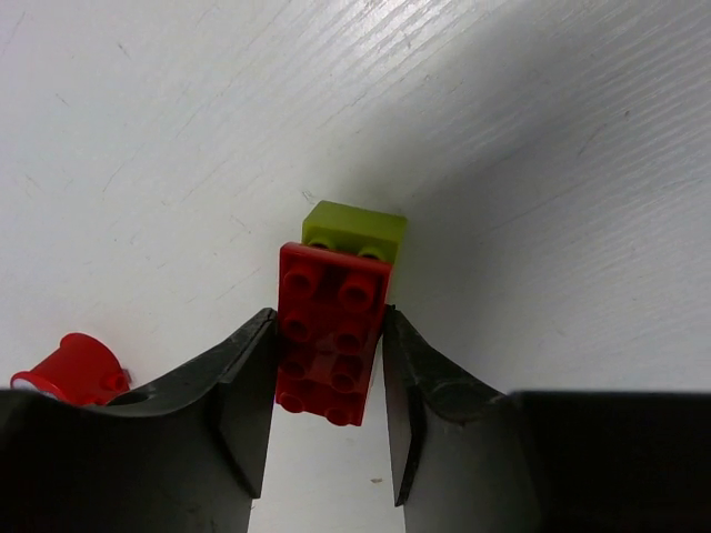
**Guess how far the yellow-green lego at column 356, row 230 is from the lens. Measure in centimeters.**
13.0

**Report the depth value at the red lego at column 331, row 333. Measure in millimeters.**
131

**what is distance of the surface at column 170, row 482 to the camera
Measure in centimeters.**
6.1

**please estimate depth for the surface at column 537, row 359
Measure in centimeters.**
16.3

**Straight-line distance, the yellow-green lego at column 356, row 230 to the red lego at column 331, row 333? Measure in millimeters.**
32

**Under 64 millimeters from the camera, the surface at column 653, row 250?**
No.

